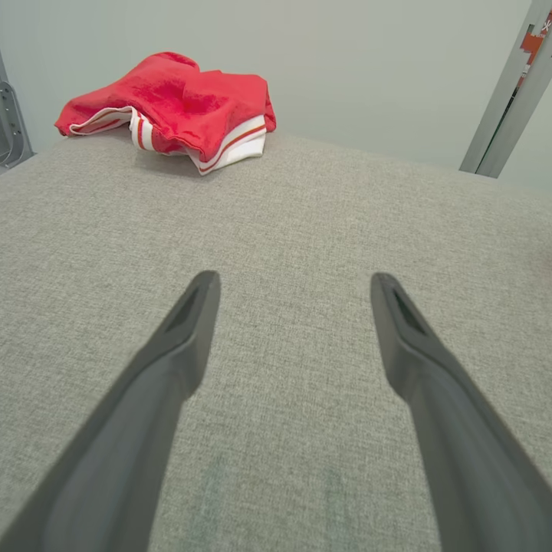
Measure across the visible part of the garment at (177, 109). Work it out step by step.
Real size: about 17.1 cm
Edges: (101, 89), (265, 134)
Size in pixels = sqrt((265 - 101)^2 + (134 - 89)^2) = 170 px
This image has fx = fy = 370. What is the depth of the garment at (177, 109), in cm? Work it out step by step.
Depth = focal length * real size / size in pixels = 370 * 17.1 / 170 = 37.2 cm
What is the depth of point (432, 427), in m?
0.068
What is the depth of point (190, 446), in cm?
15.8
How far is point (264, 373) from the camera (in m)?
0.185
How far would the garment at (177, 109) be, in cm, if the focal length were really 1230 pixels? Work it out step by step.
Depth = focal length * real size / size in pixels = 1230 * 17.1 / 170 = 123.7 cm
